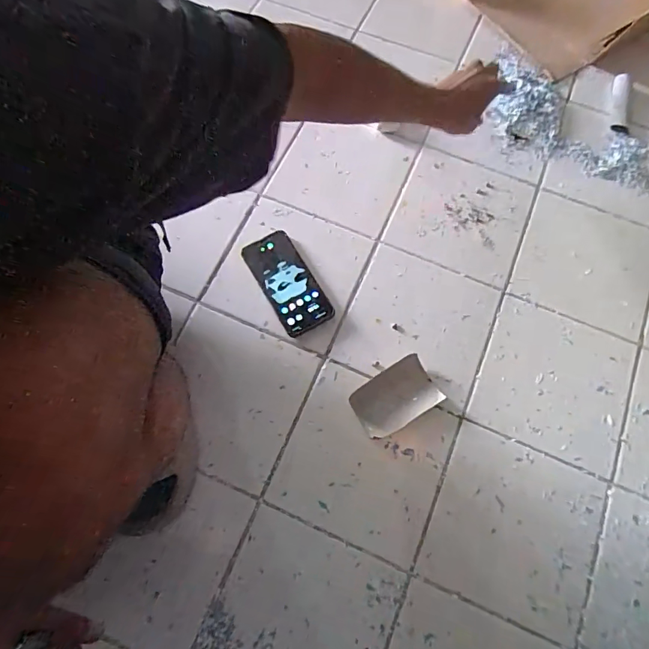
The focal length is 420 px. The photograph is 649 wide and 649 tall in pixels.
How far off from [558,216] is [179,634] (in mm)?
780

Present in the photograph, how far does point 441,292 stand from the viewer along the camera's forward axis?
0.620 metres

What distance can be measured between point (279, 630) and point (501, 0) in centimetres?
119.8

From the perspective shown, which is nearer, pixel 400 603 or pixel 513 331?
pixel 400 603

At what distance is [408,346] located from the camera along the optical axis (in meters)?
0.592

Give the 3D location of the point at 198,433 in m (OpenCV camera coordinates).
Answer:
(-0.164, 0.142, 0.547)

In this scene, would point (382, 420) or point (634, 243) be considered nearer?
point (382, 420)

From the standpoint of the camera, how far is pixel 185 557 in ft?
1.667

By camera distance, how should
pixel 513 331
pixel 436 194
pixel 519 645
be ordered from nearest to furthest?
pixel 519 645
pixel 513 331
pixel 436 194

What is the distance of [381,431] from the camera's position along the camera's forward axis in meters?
0.546

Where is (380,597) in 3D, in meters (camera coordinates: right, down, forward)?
(0.066, 0.323, 0.496)

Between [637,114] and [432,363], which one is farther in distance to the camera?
[637,114]

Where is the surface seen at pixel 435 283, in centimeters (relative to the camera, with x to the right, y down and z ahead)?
(16.5, -6.1, 62.6)

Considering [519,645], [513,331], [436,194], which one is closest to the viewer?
[519,645]

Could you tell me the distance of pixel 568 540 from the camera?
20.41 inches

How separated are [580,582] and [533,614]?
71mm

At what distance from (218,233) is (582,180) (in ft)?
1.972

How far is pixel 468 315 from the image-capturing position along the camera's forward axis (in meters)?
0.610

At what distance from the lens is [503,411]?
1.874 ft

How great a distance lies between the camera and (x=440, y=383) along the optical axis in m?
0.582

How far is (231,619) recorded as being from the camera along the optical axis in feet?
1.608

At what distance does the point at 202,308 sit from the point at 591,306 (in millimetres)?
572

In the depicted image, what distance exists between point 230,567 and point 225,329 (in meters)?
0.303
